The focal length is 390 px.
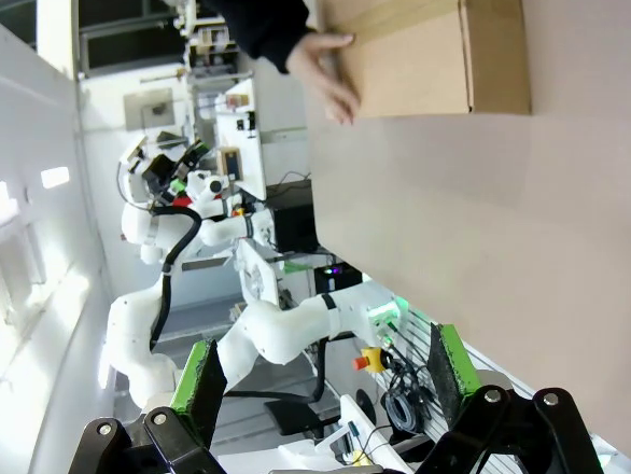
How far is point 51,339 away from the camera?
9.918 ft

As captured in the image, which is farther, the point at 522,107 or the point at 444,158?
the point at 444,158

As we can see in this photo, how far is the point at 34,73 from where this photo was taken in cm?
338.6

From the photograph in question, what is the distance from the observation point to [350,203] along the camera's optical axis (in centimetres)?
87.4

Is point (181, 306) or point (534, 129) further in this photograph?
point (181, 306)

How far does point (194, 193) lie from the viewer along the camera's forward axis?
1.988 meters

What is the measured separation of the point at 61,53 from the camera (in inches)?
187.17

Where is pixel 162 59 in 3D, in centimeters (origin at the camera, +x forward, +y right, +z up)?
(557.7, -247.5, 290.4)

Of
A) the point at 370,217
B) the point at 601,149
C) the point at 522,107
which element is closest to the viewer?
the point at 601,149

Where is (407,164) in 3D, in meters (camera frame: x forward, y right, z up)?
(0.645, 0.156, 0.124)

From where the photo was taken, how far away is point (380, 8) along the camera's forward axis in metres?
0.430

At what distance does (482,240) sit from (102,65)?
21.792ft

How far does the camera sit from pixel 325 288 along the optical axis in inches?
90.82

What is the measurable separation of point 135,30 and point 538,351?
683.8 cm

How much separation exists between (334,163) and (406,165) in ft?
0.978

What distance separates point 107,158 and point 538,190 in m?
6.265

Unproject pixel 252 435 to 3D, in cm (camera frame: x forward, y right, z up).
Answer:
(360.3, -64.0, -202.6)

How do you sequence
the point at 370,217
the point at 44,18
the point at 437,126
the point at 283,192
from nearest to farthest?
the point at 437,126, the point at 370,217, the point at 283,192, the point at 44,18

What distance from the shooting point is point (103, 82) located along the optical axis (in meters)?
5.253

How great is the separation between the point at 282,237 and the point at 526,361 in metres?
1.631

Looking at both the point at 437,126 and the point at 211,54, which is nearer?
the point at 437,126

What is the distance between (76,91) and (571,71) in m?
6.648

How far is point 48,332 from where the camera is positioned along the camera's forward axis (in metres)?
3.033
